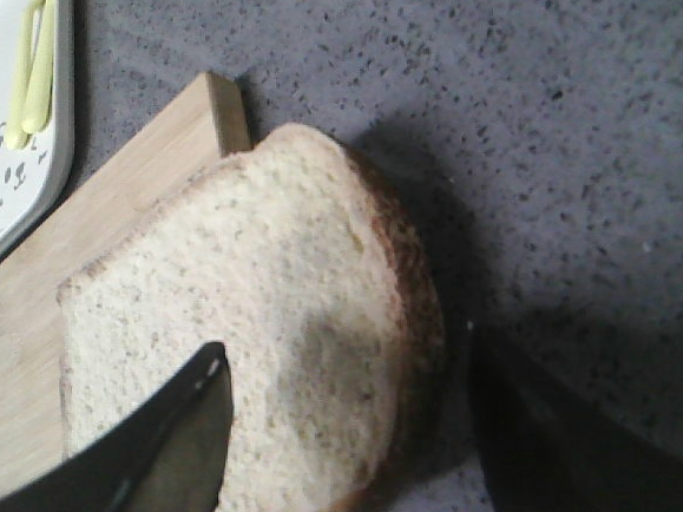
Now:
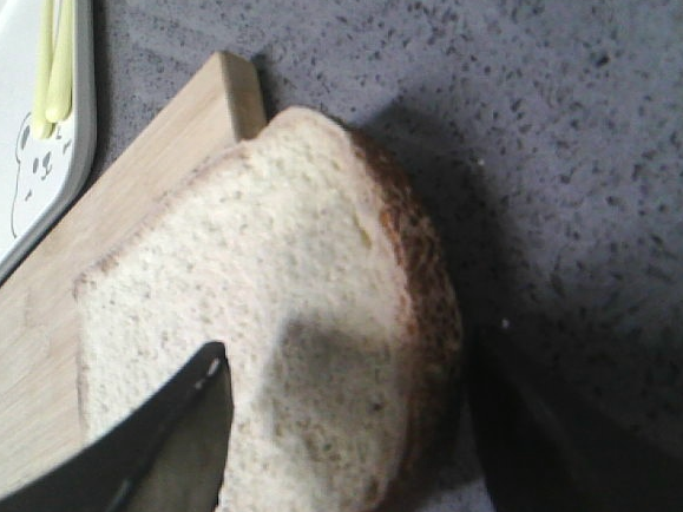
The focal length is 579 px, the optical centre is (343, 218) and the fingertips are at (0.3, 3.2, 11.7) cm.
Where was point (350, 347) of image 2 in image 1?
[341, 342]
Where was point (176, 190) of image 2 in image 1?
[170, 198]
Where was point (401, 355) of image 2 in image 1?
[391, 348]
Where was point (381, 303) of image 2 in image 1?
[372, 302]
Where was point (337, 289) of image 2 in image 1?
[330, 290]
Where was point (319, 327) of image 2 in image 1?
[312, 325]
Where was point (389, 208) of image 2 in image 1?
[381, 216]
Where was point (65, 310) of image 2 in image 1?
[39, 317]
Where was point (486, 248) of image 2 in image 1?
[454, 257]
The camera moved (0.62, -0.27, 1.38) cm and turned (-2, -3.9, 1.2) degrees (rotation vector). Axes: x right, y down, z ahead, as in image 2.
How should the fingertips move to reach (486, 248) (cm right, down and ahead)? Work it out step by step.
Match in image 1: (454, 257)
Lens distortion: small
Corrected for the turn = (454, 257) rotated by (2, 3.9, -1.2) degrees = (496, 234)
Shift in y = 234 - 248 = -14 px
Pixels from centre = 234 - 218 = 16 px
Depth = (focal length × move down - pixels from centre × move ahead) / shift = (579 × (-0.27) - 16 × 1.38) / (-14) = (-156.33 - 22.08) / (-14) = -178.41 / (-14) = 12.7 cm
Right of the camera = (x - centre x) × depth / focal length = (486 - 343) × 12.7 / 579 = 3.1 cm
Down from the camera = (y - centre y) × depth / focal length = (248 - 218) × 12.7 / 579 = 0.7 cm
From the fingertips = (right, down, depth) - fingertips = (3.1, 0.7, 12.7) - (0.3, 3.2, 11.7) = (2.8, -2.5, 1.0) cm
If I closed now, would that point be between the fingertips? no
